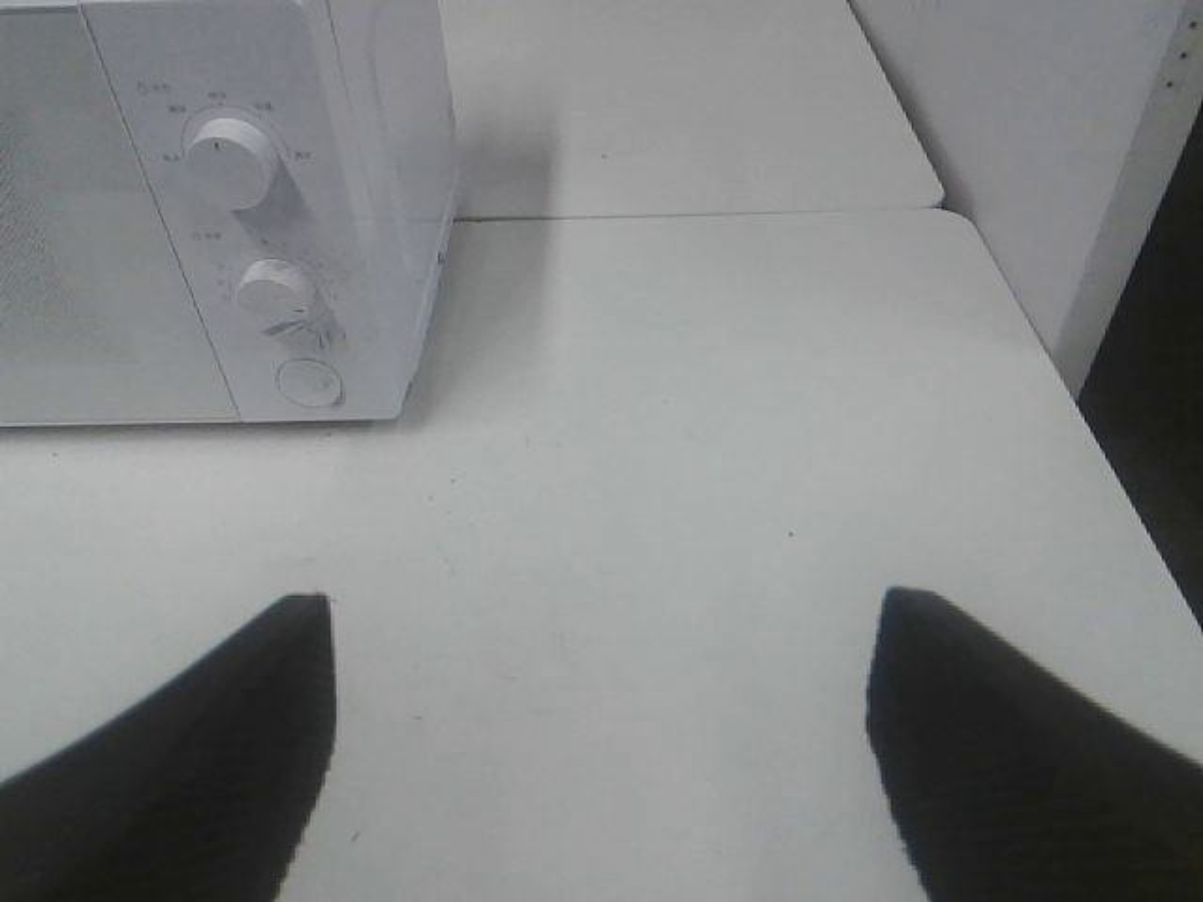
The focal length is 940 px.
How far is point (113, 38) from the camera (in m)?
0.396
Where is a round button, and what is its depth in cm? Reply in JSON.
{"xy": [311, 384], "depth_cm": 52.6}
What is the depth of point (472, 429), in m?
0.558
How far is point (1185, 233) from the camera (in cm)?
54.5
